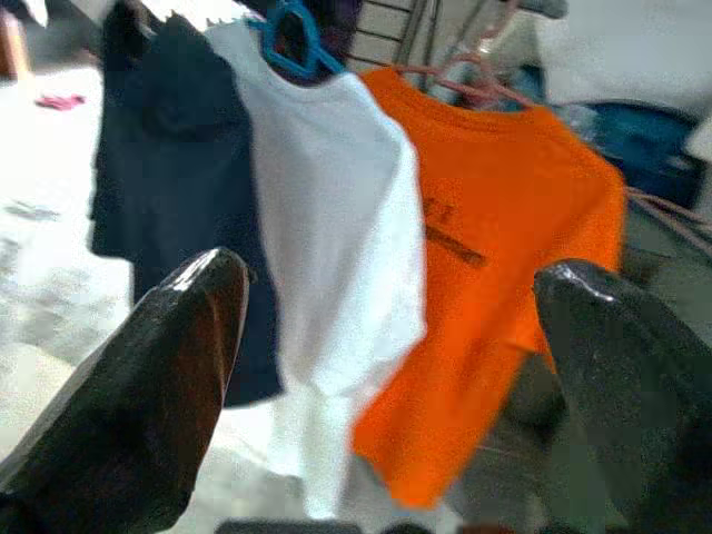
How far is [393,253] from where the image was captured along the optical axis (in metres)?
0.478

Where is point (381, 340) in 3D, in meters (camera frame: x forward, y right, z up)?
(0.509, 0.028, -0.086)

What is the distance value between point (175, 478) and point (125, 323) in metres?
0.025

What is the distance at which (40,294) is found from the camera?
106.8 cm

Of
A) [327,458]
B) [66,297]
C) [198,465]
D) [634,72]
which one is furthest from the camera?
[66,297]

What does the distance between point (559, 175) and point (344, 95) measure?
0.240 m

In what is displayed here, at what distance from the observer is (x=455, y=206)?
1.842 feet

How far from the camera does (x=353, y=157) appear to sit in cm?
47.6

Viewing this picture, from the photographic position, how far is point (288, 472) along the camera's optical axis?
2.253 ft

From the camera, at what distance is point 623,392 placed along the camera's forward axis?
7.4 centimetres

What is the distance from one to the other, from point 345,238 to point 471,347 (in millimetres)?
233

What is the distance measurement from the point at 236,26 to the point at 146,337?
0.511m

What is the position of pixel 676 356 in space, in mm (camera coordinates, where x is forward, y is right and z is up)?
(65, 46, -13)

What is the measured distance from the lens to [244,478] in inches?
33.25

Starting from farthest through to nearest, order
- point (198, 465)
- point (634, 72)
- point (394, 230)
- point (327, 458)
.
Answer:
point (634, 72)
point (327, 458)
point (394, 230)
point (198, 465)

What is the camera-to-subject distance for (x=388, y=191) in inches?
18.30

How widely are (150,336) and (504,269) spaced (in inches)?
20.45

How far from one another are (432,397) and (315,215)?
0.324 metres

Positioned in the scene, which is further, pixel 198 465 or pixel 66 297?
pixel 66 297

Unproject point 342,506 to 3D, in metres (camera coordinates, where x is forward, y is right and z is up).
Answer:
(0.841, -0.026, -0.449)

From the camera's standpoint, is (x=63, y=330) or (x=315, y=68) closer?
(x=315, y=68)

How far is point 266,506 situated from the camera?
81.6 centimetres
